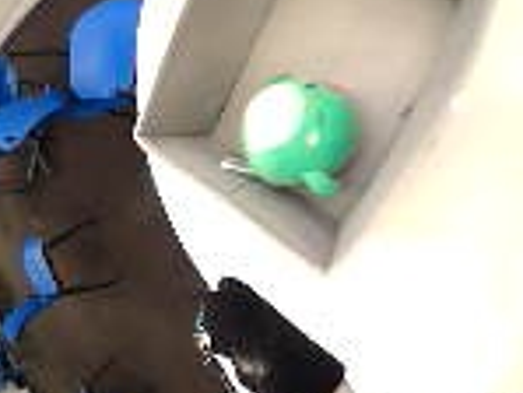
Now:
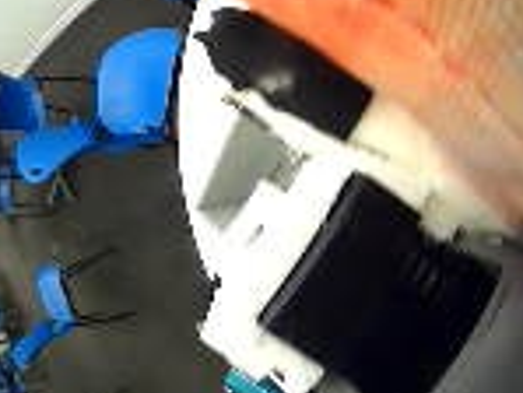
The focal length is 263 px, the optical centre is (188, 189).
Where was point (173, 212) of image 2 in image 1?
[142, 176]
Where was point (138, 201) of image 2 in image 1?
[114, 170]
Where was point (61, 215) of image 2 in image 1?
[39, 189]
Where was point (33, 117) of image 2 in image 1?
[7, 92]
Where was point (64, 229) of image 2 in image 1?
[43, 203]
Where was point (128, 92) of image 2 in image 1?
[98, 60]
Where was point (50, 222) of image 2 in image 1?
[29, 197]
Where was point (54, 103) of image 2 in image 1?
[27, 78]
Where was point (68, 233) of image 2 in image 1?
[47, 206]
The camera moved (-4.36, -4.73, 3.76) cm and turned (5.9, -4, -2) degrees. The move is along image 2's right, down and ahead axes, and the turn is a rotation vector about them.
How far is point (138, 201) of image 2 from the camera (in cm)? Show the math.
Match in image 1: (114, 170)
Lens distortion: small
Corrected for the turn = (114, 170) rotated by (-5.9, 4, 2) degrees = (134, 195)
Disparity in y = 195 - 201 = -6 px, too small to triangulate
Depth ~ 176.3 cm
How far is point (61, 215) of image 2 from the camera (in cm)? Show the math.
Match in image 1: (39, 189)
Lens distortion: too large to triangulate
Depth ~ 245.9 cm
